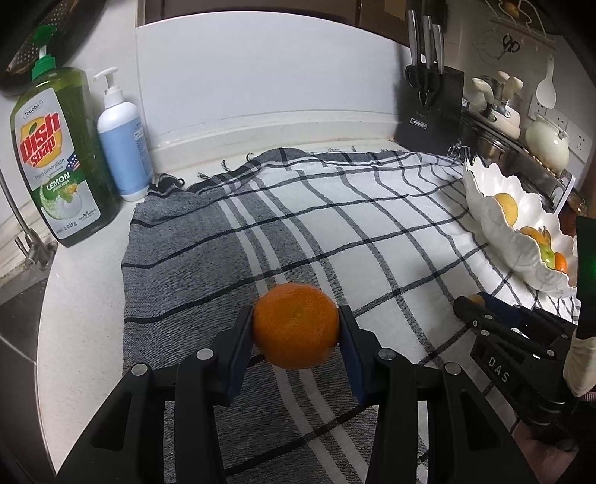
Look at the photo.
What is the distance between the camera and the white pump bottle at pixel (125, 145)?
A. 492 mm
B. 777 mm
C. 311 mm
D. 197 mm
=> D
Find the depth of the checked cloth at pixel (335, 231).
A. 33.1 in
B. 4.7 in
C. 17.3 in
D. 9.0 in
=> D
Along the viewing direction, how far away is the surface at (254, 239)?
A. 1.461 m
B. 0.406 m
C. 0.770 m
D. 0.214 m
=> D
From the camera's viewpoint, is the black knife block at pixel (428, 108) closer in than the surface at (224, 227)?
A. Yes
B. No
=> B
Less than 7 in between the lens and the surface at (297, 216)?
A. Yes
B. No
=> B
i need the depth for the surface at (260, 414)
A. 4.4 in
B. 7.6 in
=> A
